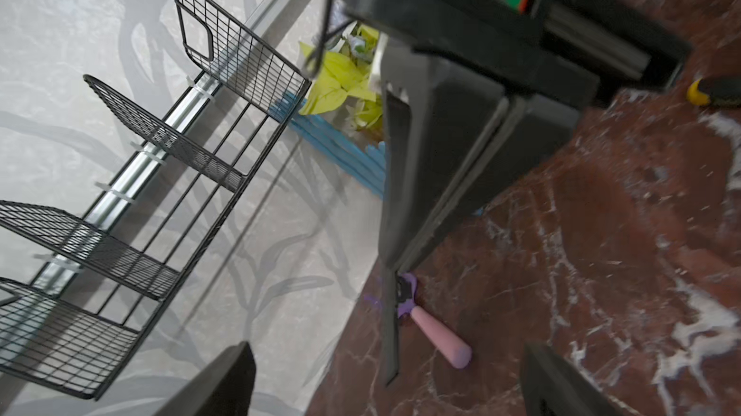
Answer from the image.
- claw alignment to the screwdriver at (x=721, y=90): 30.8 cm to the right, 2.5 cm up.
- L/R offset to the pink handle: 7.2 cm to the right.
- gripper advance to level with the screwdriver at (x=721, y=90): 23.4 cm.
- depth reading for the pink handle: 36.0 cm.
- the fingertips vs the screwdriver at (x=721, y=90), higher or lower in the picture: Lower.
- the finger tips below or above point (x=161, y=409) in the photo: Above.
